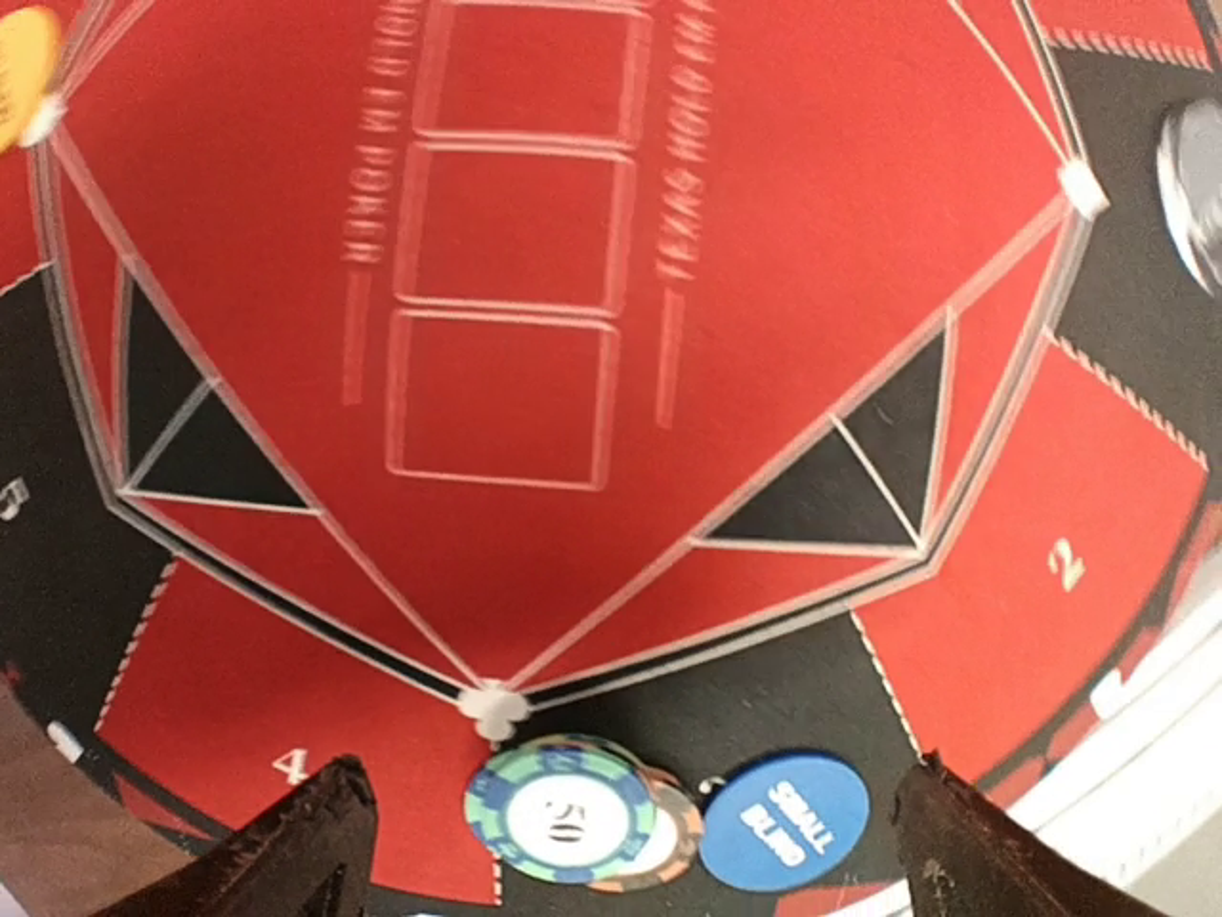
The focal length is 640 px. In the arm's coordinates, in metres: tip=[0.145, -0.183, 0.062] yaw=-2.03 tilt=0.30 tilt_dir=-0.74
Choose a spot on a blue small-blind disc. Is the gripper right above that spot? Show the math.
Blue small-blind disc: at (783, 822)
Spot straight below the gripper: (618, 669)
Offset right in the image ≈ 0.043 m
Offset up in the image ≈ -0.049 m
Image right, in the arm's axes = (cos(yaw), sin(yaw)) = (cos(-2.03), sin(-2.03)) = (-0.443, -0.896)
Image up, in the arm's axes = (-sin(yaw), cos(yaw)) = (0.896, -0.443)
Move = offset right · image right + offset up · image up = 0.043 · (-0.443, -0.896) + (-0.049) · (0.896, -0.443) = (-0.063, -0.017) m
Target = tip + move = (0.145, -0.183) + (-0.063, -0.017) = (0.082, -0.200) m
Distance to move = √((-0.063)² + (-0.017)²) = 0.065 m
Lined up (within 0.02 m)? 0.065 ≥ 0.02, so no
